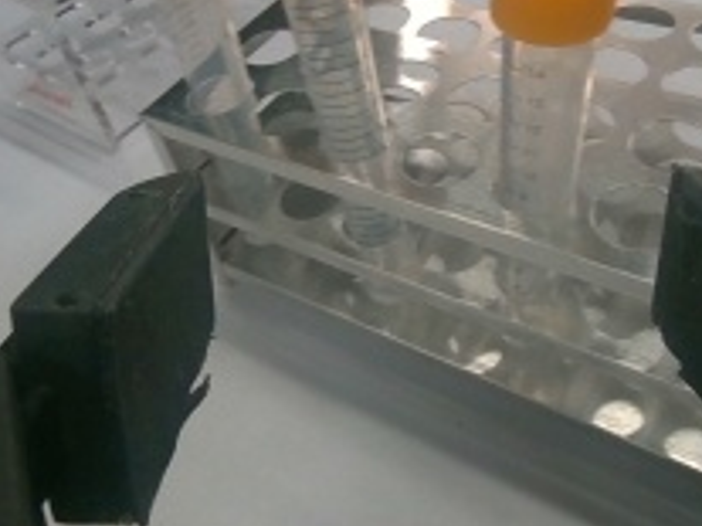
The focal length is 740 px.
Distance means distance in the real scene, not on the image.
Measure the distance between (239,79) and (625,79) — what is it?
9.9 cm

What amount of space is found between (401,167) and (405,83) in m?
0.033

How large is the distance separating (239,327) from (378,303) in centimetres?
5.3

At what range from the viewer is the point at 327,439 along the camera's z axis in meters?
0.211

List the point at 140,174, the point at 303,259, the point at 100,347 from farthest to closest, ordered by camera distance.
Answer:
the point at 140,174 → the point at 303,259 → the point at 100,347

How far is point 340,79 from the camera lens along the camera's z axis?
163mm

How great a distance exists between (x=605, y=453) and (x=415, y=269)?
0.070 meters

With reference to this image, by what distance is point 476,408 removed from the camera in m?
0.209

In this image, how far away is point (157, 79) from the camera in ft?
1.060

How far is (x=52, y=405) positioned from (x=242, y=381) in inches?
6.20

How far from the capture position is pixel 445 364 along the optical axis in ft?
0.671

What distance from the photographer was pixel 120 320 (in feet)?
0.243

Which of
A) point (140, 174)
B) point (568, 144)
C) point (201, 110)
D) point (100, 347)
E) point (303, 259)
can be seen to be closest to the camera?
point (100, 347)

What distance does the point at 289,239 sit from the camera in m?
0.208

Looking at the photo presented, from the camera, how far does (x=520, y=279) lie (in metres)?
0.163

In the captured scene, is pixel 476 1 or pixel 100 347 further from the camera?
pixel 476 1

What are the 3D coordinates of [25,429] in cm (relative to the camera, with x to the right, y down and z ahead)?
(-2.9, 1.5, 6.9)

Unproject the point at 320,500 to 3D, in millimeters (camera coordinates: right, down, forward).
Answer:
(-8, 63, 199)

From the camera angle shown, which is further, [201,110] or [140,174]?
[140,174]

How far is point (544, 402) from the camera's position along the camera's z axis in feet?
0.618

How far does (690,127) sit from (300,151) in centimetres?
9.1

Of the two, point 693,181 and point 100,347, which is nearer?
point 100,347

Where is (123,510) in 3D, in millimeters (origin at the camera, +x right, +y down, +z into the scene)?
(-23, 25, 77)
